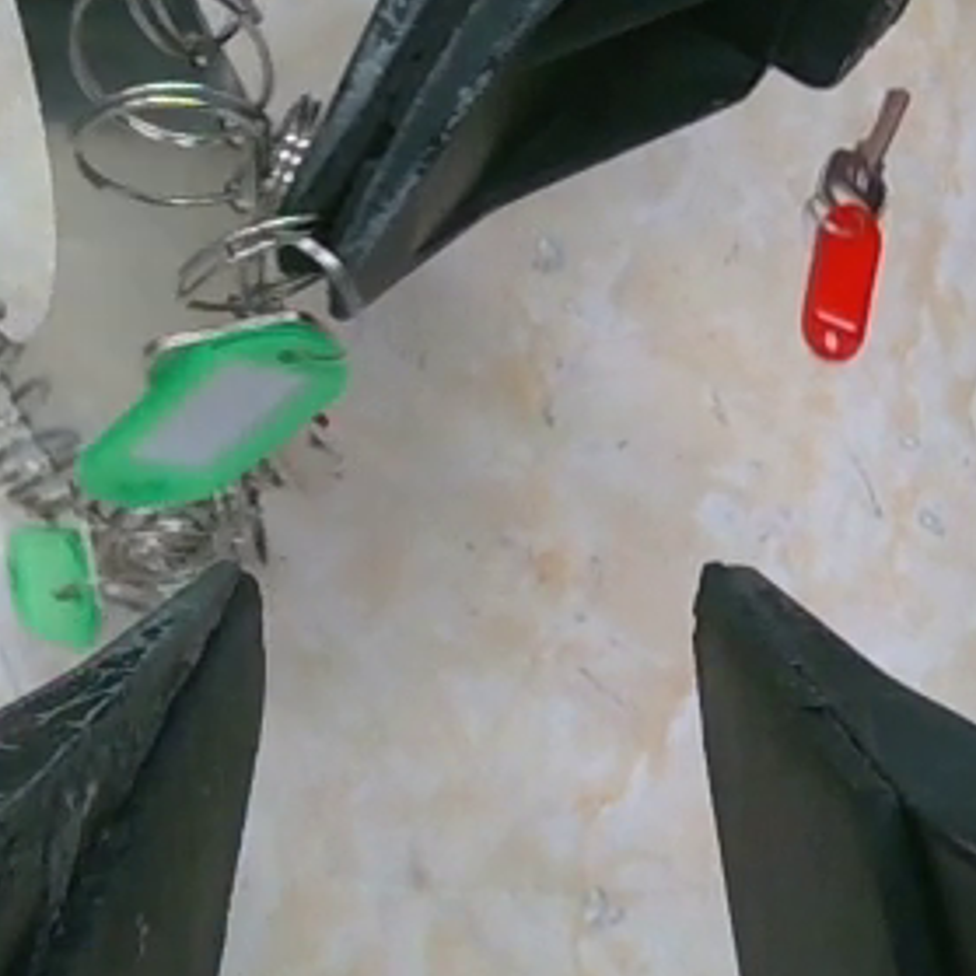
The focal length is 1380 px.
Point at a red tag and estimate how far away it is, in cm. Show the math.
Position in the image: (844, 267)
Edges: (828, 357), (856, 202)
Size in the image = sqrt((856 - 828)^2 + (357 - 202)^2) = 158 px
Physical size: about 4.9 cm
Depth = focal length * physical size / size in the image = 1380 * 4.9 / 158 = 42.8 cm
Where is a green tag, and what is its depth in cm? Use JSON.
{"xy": [236, 390], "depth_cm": 17.4}
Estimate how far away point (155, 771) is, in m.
0.101
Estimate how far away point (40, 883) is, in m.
0.079
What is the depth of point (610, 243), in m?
0.380
